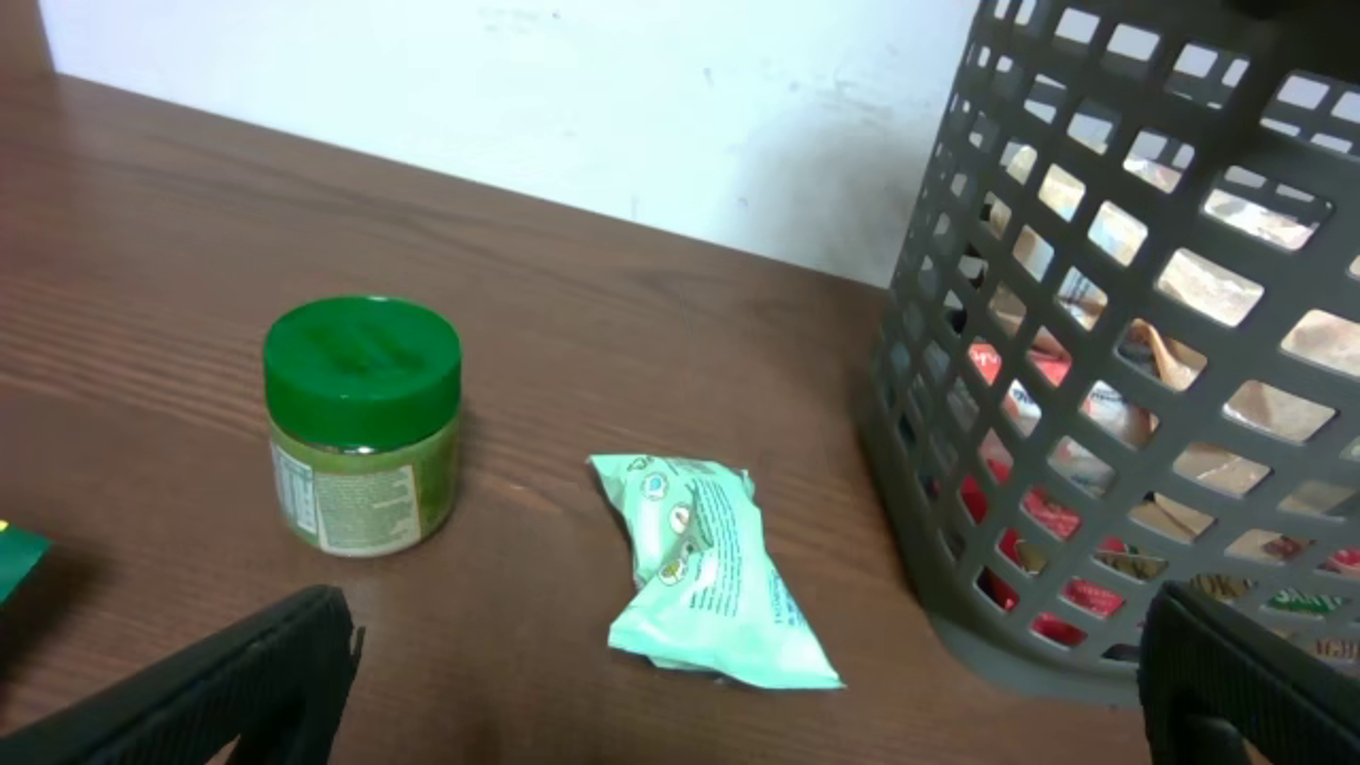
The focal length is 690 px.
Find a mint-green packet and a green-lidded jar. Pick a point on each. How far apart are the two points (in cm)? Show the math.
Mint-green packet: at (710, 617), depth ≈ 24.0 cm
Green-lidded jar: at (362, 351), depth ≈ 24.3 cm
Difference across the image ≈ 15.4 cm
Depth difference = 24.3 - 24.0 = 0.3 cm
Straight-line distance = √(difference across the image² + depth difference²) = √(15.4² + 0.3²) = 15.4 cm
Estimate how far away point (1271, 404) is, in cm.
19.5
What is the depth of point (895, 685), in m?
0.28
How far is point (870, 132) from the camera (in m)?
0.55
